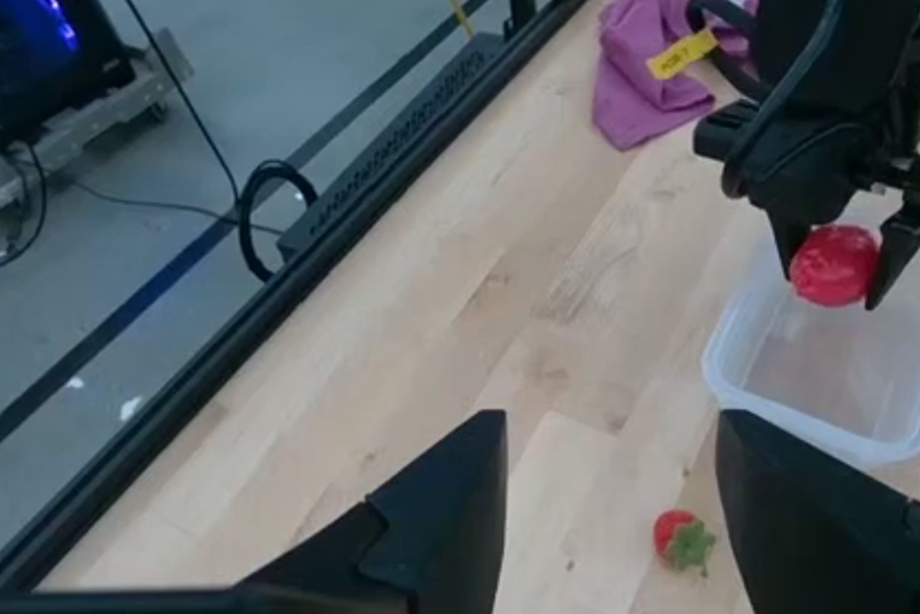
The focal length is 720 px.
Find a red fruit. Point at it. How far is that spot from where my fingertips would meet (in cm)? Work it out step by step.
Where the fingertips would meet: at (619, 447), depth ≈ 11.0 cm
Red fruit: at (839, 254), depth ≈ 39.7 cm
Forward = object depth - fingertip depth = 39.7 - 11.0 = 28.7 cm
Right of the fingertips ≈ 15.0 cm
Down from the fingertips ≈ -5.8 cm
Distance = √(forward² + right² + down²) = √(28.7² + 15.0² + (-5.8)²) = 32.9 cm
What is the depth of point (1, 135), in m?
1.917
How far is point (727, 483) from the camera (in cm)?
10.2
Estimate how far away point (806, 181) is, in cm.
32.0
